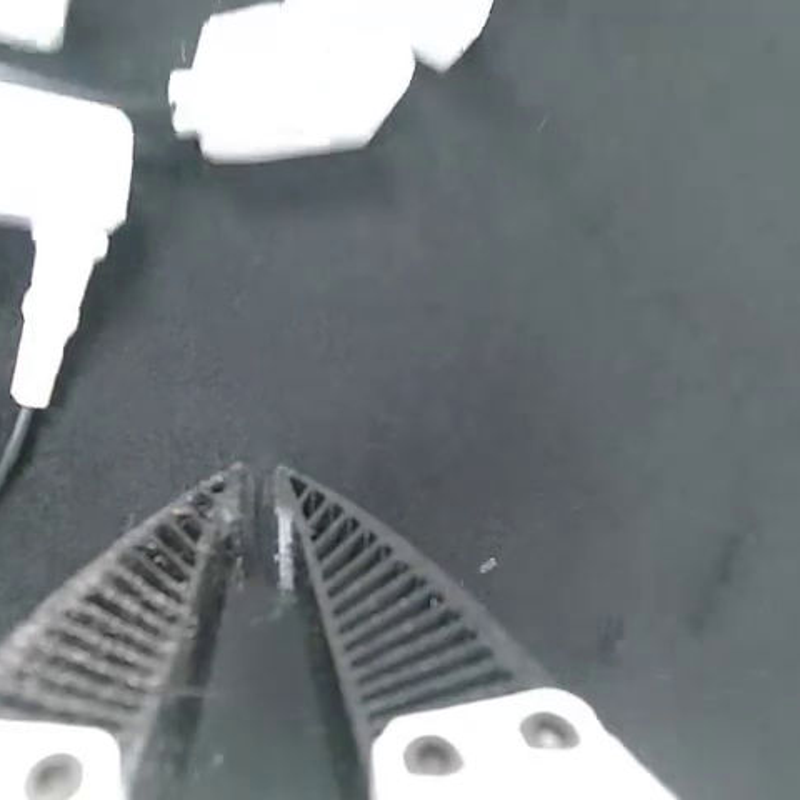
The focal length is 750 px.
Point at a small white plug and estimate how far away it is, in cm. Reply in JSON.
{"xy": [287, 82], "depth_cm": 16.3}
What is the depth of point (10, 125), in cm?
13.7
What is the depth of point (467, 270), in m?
0.209
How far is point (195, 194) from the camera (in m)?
0.181
